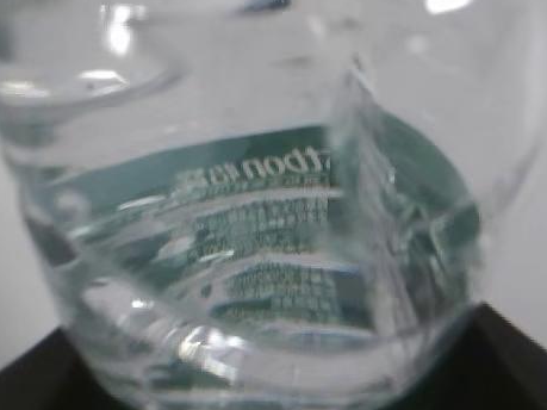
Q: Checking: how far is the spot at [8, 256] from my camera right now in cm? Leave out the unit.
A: 21.4
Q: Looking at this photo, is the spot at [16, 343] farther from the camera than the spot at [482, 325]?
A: Yes
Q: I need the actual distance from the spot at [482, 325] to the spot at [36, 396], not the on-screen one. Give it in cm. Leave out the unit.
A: 6.5
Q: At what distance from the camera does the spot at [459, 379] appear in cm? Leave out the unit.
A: 9.4
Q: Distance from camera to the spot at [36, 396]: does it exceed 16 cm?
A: No
